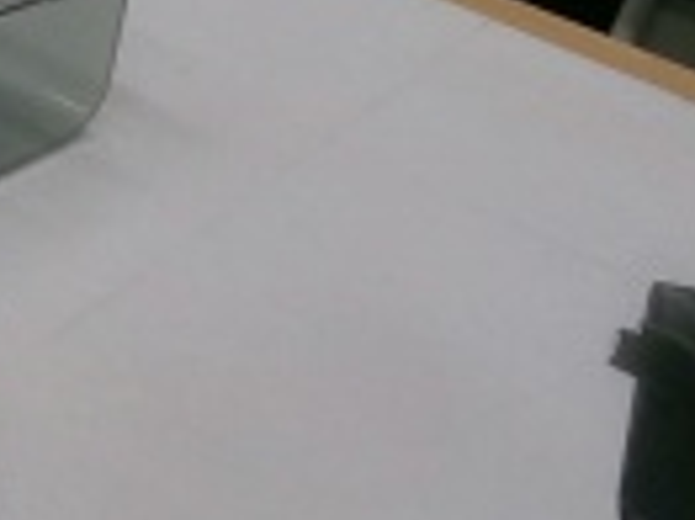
camera-nearest of point (501,71) and point (124,230) ... point (124,230)
point (496,50) camera range ... 0.435 m
deeper object, point (257,400) vs point (384,55) ... point (384,55)
estimated depth of point (124,512) ... 0.195 m
distance camera to point (273,464) ... 0.217 m
point (257,400) to point (273,464) straight line ... 0.018 m
